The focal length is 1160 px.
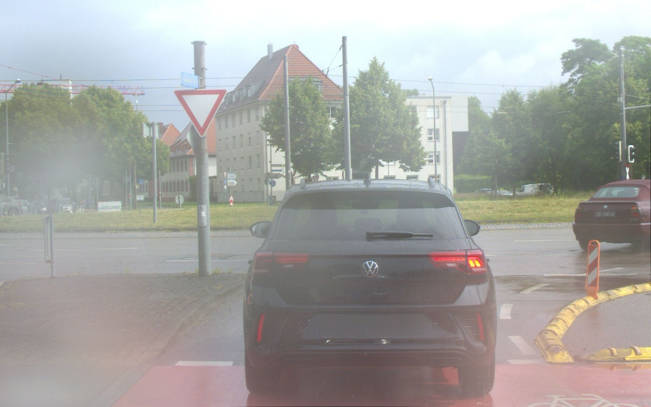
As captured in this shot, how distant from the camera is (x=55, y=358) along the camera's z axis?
1030 centimetres

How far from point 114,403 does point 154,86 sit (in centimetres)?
1061

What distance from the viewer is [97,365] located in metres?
9.91

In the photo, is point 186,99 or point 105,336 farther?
point 186,99

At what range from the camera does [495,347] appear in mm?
7611

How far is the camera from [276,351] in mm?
7623

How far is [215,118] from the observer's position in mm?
18112

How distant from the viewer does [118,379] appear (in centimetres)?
915

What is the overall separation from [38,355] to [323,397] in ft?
12.2

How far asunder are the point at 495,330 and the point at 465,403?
0.51 m

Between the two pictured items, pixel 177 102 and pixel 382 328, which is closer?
pixel 382 328

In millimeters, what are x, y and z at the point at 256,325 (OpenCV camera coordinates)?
(-436, 820, 7622)

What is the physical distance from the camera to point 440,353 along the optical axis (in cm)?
747

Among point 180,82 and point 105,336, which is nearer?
point 105,336

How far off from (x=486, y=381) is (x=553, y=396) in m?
0.44

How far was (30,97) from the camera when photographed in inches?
309

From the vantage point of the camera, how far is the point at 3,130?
7808mm

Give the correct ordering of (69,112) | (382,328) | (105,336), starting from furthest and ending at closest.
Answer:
(69,112) > (105,336) > (382,328)

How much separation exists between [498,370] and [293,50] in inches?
438

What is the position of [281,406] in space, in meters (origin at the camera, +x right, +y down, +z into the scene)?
(-0.27, 1.36, 7.69)

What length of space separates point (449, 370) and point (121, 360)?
3565mm

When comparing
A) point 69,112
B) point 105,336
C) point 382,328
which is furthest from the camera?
point 69,112

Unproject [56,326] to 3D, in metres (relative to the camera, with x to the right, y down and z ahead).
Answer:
(-2.70, 1.27, 11.71)
